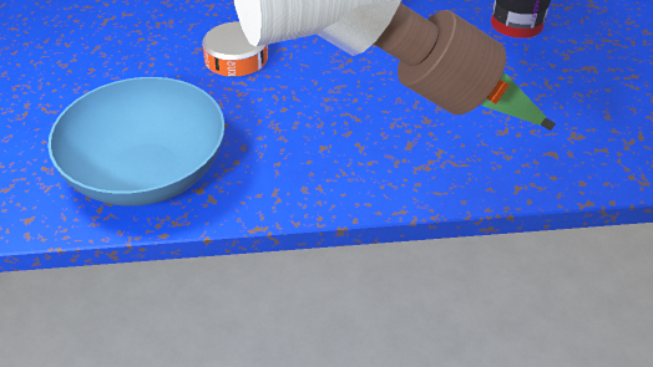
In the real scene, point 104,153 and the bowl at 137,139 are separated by 0.043 metres, point to point.
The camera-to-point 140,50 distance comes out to 0.961 metres.
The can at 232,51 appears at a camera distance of 0.902 metres.
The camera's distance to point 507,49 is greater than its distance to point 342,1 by 0.418 metres.
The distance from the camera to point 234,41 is 0.918 metres.
